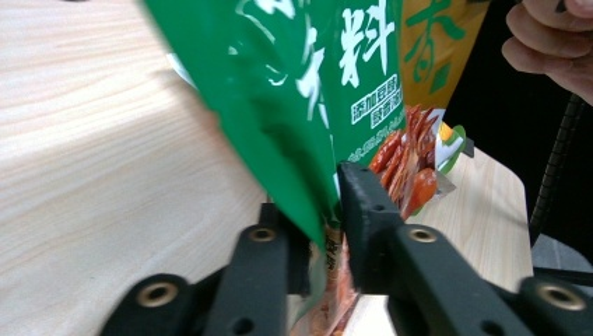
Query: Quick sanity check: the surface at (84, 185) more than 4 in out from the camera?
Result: yes
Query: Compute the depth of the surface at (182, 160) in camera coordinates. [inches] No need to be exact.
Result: It's 8 in away.
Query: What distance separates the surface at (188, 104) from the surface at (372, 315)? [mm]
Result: approx 208 mm
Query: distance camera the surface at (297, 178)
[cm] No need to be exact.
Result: The camera is 8 cm from the surface at (297, 178).
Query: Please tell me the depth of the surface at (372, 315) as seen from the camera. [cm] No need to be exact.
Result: I'd say 18 cm.
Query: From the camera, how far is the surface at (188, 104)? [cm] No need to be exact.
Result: 25 cm.
